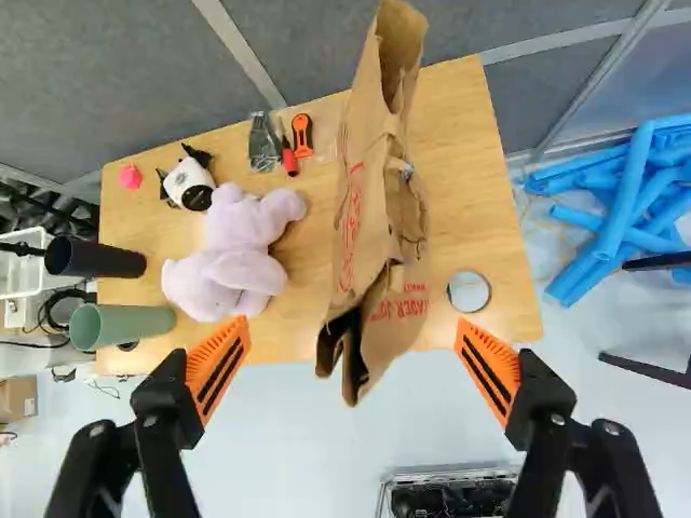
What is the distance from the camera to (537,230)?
1131 mm

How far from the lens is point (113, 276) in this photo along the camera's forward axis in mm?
609

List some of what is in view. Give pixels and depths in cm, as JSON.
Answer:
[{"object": "green cup", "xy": [122, 325], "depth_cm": 50.5}, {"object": "black cup", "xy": [95, 257], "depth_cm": 54.7}, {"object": "table", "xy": [479, 163], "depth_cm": 52.1}]

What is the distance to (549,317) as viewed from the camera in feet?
3.534

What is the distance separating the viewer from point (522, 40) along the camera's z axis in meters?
0.571

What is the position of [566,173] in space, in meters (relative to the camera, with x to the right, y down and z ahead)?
(0.852, -0.390, 1.034)

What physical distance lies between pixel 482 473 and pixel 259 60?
1529mm

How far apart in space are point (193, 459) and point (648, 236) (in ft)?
7.292

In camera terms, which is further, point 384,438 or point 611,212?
point 384,438

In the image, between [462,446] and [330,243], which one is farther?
[462,446]

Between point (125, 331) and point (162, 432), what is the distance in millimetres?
573

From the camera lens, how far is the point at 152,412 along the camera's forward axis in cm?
10.2

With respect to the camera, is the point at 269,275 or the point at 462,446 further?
the point at 462,446

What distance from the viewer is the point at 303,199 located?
1.862ft

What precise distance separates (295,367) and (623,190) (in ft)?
4.942

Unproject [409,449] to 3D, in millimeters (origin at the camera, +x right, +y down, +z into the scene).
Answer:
(235, 787, 1124)

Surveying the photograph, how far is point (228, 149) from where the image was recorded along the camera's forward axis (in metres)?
0.656

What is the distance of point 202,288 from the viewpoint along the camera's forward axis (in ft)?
1.362
